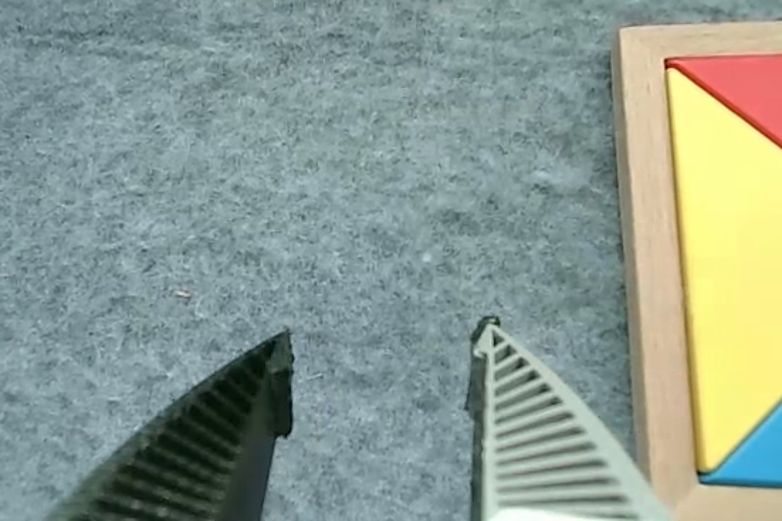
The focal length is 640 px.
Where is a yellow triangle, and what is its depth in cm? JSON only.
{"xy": [727, 163], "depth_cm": 15.5}
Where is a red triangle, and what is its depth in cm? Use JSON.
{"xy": [745, 83], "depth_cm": 15.9}
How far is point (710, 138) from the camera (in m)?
0.157
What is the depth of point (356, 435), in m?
0.163
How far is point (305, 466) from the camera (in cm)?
16.3
